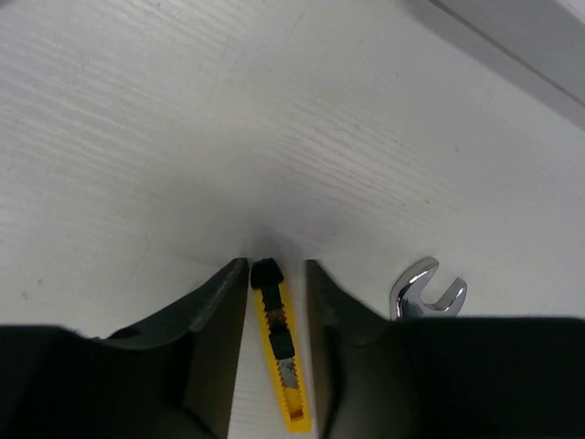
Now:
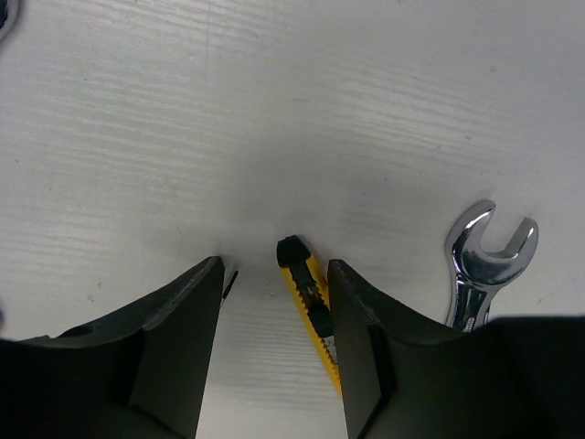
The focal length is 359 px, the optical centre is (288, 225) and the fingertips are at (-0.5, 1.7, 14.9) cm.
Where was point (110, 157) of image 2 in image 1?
[89, 150]
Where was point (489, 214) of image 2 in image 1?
[433, 270]
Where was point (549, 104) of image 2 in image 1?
[491, 188]
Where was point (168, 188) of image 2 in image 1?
[146, 194]
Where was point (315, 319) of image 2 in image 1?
[275, 342]
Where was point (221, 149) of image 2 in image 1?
[210, 167]
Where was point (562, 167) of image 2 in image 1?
[492, 241]
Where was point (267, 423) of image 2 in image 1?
out of view
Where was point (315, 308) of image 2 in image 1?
[276, 330]
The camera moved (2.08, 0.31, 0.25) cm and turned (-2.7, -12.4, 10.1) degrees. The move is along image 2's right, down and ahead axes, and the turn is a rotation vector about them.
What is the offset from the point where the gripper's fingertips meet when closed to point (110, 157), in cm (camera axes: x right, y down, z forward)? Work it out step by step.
Same point in image 1: (89, 150)
Lens distortion: small
Corrected for the turn = (89, 150) rotated by (2.7, 12.4, -10.1) degrees = (169, 167)
Shift in x = 169 − 110 = 59 px
Pixels from centre = 169 − 288 = -119 px
Depth = (focal length × move right − pixels from centre × move ahead) / shift = (359 × 2.08 − (-119) × 0.25) / 59 = (746.72 − (-29.75)) / 59 = 776.47 / 59 = 13.2 cm
Right of the camera = (x − centre x) × depth / focal length = (110 − 288) × 13.2 / 359 = -6.5 cm
Down from the camera = (y − centre y) × depth / focal length = (157 − 225) × 13.2 / 359 = -2.5 cm
Offset = (right, down, depth) − fingertips = (-6.5, -2.5, 13.2) − (-0.5, 1.7, 14.9) = (-6.0, -4.2, -1.7) cm
Between the fingers? no
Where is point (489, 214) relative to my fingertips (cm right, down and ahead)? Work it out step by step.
Same point in image 1: (433, 270)
Lens distortion: small
Corrected for the turn = (433, 270) rotated by (2.7, 12.4, -10.1) degrees = (538, 221)
Shift in x = 538 − 489 = 49 px
Pixels from centre = 538 − 288 = 250 px
Depth = (focal length × move right − pixels from centre × move ahead) / shift = (359 × 2.08 − 250 × 0.25) / 49 = (746.72 − 62.5) / 49 = 684.22 / 49 = 14.0 cm
Right of the camera = (x − centre x) × depth / focal length = (489 − 288) × 14.0 / 359 = 7.8 cm
Down from the camera = (y − centre y) × depth / focal length = (214 − 225) × 14.0 / 359 = -0.4 cm
Offset = (right, down, depth) − fingertips = (7.8, -0.4, 14.0) − (-0.5, 1.7, 14.9) = (8.3, -2.1, -0.9) cm
Between the fingers? no
